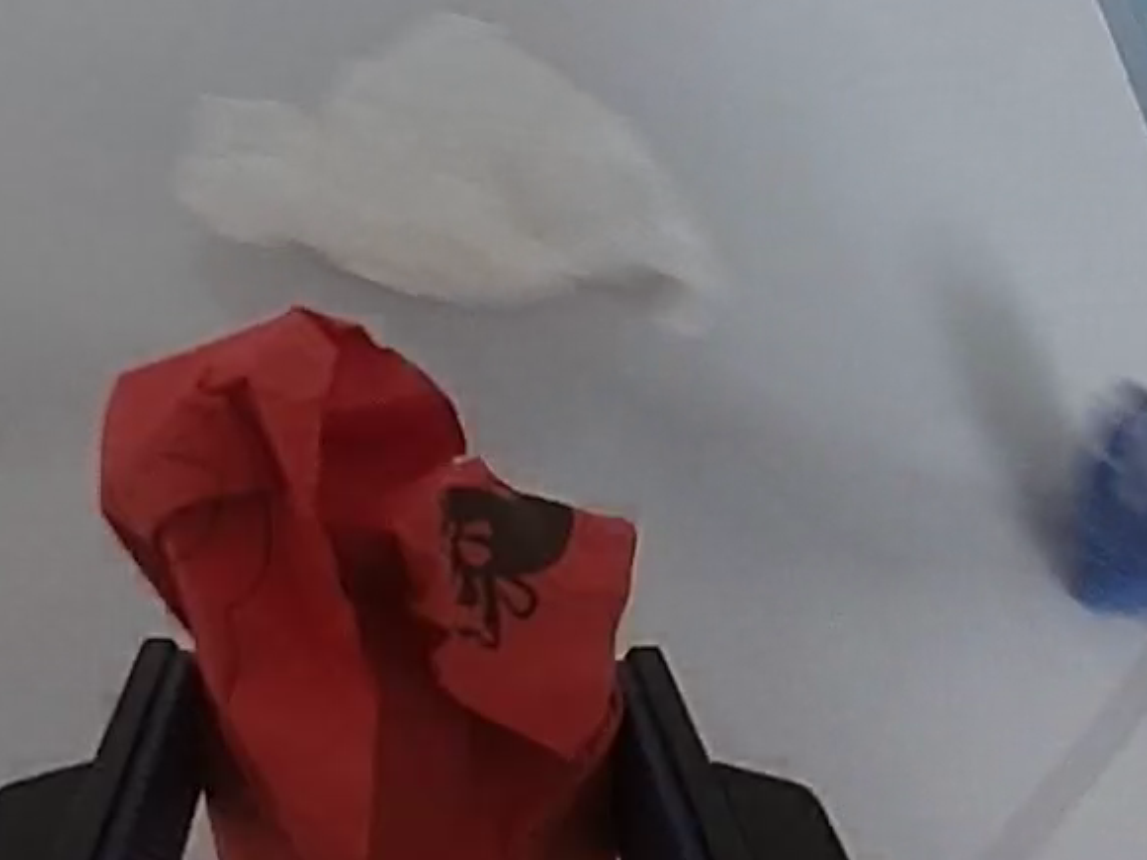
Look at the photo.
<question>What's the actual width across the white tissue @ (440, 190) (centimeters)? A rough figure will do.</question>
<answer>About 11 cm.</answer>
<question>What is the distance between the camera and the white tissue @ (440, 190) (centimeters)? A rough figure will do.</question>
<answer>About 25 cm.</answer>
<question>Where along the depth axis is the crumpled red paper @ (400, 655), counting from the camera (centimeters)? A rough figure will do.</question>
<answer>About 8 cm.</answer>
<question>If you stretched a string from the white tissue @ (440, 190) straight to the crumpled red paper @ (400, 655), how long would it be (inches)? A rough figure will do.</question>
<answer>About 7 in.</answer>
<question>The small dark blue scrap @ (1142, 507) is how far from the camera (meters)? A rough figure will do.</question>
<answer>About 0.23 m.</answer>
